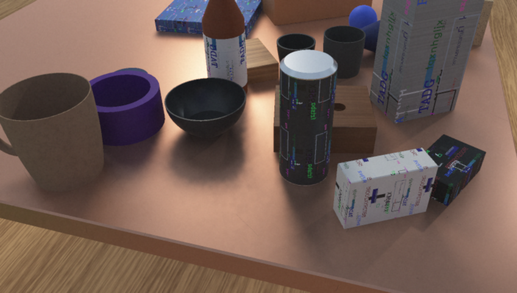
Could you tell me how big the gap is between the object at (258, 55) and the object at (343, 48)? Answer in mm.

around 67 millimeters

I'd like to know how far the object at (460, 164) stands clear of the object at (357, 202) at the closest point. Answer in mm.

around 6 millimeters

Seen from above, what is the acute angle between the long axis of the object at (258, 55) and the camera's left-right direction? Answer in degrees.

around 71°

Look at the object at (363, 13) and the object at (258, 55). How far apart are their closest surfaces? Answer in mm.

around 162 millimeters

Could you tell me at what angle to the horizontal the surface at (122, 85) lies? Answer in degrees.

around 90°

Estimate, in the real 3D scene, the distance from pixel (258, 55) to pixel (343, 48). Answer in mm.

around 122 millimeters

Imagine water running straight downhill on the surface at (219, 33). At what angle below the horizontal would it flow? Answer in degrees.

around 90°

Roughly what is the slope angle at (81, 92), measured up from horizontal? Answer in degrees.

around 89°

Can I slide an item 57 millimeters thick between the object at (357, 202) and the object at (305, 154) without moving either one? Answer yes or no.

no

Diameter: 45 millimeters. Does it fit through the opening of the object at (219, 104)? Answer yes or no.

yes

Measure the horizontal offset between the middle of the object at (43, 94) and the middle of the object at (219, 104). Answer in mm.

around 167 millimeters

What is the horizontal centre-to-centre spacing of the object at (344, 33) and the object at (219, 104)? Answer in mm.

around 230 millimeters

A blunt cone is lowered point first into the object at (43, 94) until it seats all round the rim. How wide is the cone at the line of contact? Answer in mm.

around 89 millimeters

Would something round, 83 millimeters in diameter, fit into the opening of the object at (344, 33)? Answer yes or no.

no

